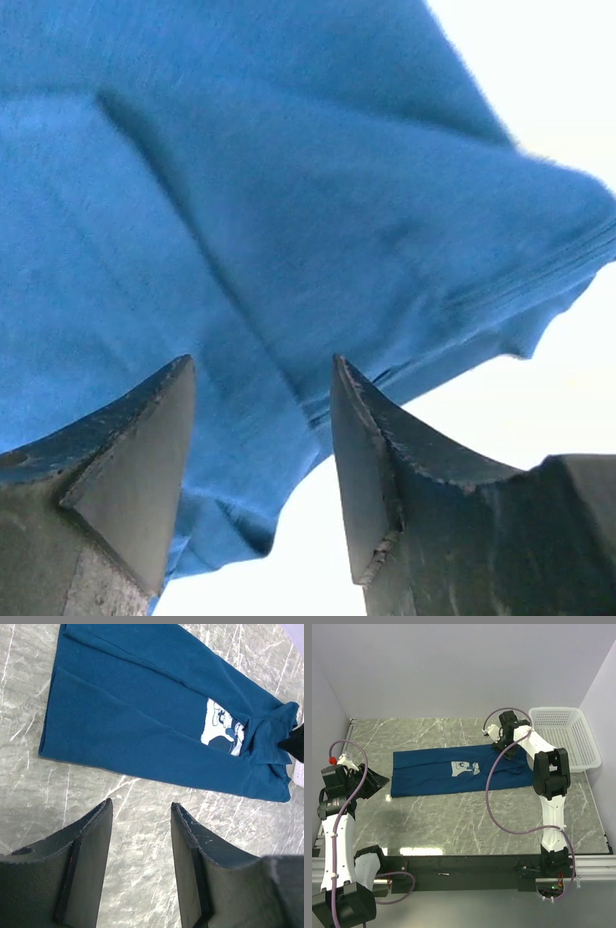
[request] What's the distance to the t-shirt at (180, 194) from the camera position? I need it in mm.
[reply] 129 mm
[request] Let me check the distance from the t-shirt at (180, 194) to the spot at pixel (145, 37). I need it in mm.
[reply] 37 mm
[request] Along the viewing direction, how far away is the spot at pixel (145, 37)? I need it in mm.
[reply] 104 mm
[request] Can you tell me whether the spot at pixel (421, 155) or the spot at pixel (535, 286) is closer to the camera?
[reply] The spot at pixel (421, 155)
[request] How far is the spot at pixel (299, 590) from me, looking through this camera? I need it in mm.
[reply] 300 mm
[request] camera to the spot at pixel (450, 331) longer than camera to the spot at pixel (349, 485)?
[reply] Yes
[request] how far is it the spot at pixel (299, 590) to the spot at pixel (329, 367)
I need it in mm.
[reply] 190 mm
[request] How far does the camera sit from the spot at pixel (329, 367)? I need it in mm.
[reply] 180 mm
